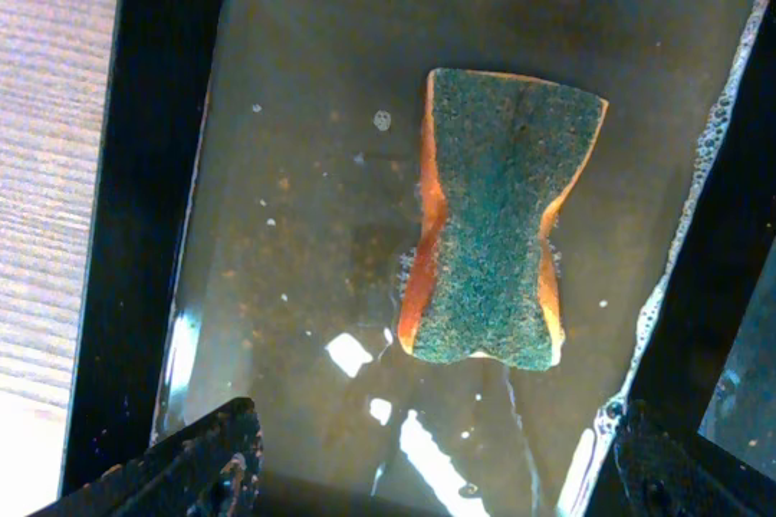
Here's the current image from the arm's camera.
<question>how far forward must the claw go to be level with the sponge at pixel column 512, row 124</question>
<answer>roughly 66 mm</answer>
<question>I need to point straight at the sponge. How much left/right, how much up/down?</question>
<answer>21 mm right and 48 mm up</answer>
